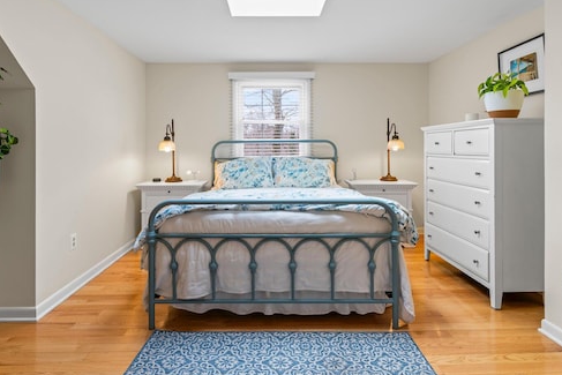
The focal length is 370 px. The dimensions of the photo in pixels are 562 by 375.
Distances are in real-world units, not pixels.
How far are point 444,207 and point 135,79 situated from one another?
3.57 metres

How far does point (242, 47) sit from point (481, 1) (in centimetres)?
223

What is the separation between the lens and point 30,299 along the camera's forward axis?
2.45 meters

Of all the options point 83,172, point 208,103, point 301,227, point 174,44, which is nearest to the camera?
point 301,227

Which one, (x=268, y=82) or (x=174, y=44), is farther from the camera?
(x=268, y=82)

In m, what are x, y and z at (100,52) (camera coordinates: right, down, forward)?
(-1.66, -1.25, 3.29)

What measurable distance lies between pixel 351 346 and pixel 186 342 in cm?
94

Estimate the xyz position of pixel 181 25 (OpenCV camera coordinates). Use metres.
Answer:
(-0.87, -1.42, 3.12)

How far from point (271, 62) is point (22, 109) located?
2850 millimetres

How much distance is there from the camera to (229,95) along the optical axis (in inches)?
179

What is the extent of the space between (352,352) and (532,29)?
9.31 feet

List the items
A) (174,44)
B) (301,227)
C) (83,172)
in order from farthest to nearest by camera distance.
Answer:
(174,44) > (83,172) > (301,227)

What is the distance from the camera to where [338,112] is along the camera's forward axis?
463cm

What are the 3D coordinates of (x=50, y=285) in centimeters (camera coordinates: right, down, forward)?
(-163, 69, 261)

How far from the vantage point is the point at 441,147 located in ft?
10.9

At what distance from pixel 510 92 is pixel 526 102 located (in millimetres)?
582

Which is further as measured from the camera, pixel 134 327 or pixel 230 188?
pixel 230 188

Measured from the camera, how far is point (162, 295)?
95.7 inches

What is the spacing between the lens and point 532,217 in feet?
8.55

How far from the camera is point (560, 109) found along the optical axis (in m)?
2.09

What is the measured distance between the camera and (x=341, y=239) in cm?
238

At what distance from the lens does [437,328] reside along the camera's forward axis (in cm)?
238

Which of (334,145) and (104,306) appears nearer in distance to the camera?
(104,306)
